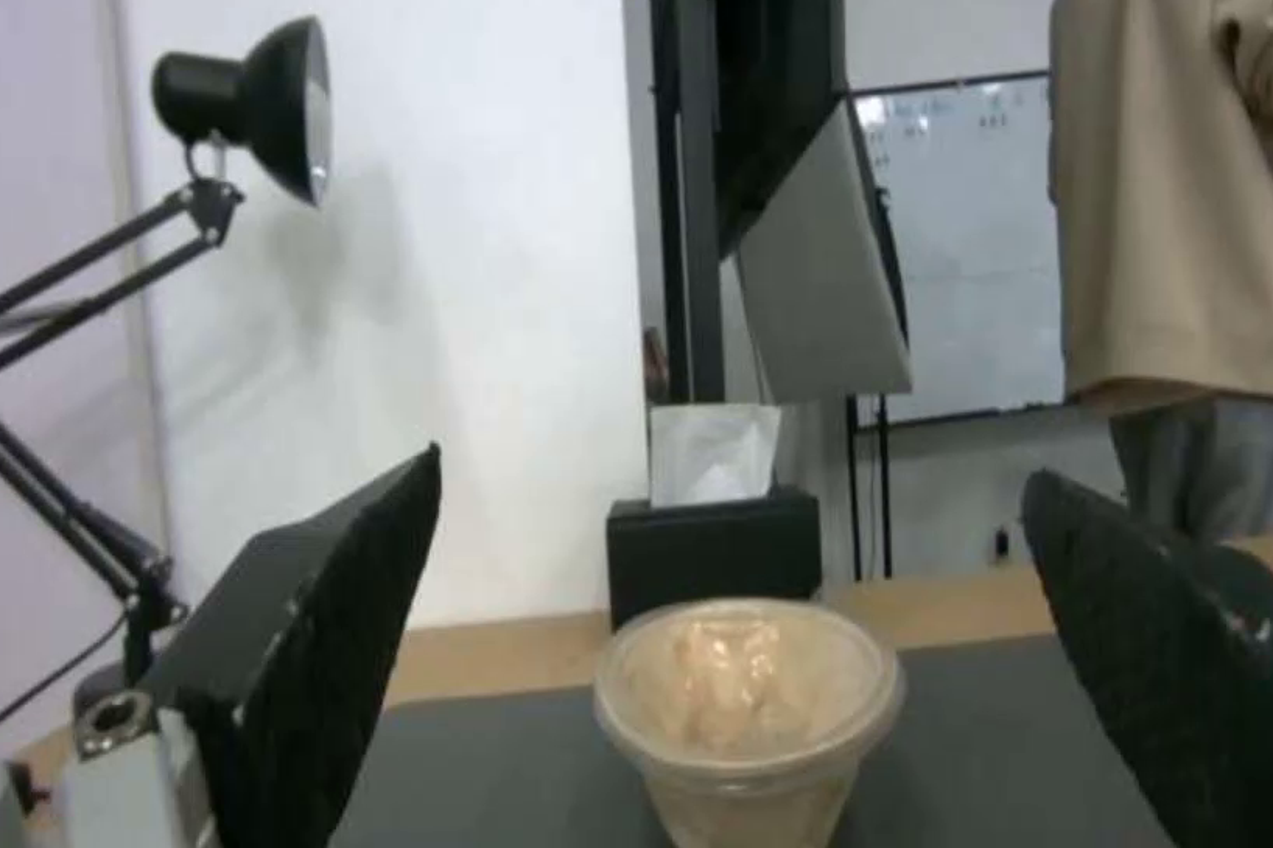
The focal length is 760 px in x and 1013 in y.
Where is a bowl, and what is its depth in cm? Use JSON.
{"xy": [747, 705], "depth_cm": 46.0}
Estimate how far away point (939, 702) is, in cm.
53.1
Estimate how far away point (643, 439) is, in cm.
85.4
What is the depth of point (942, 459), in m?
3.039
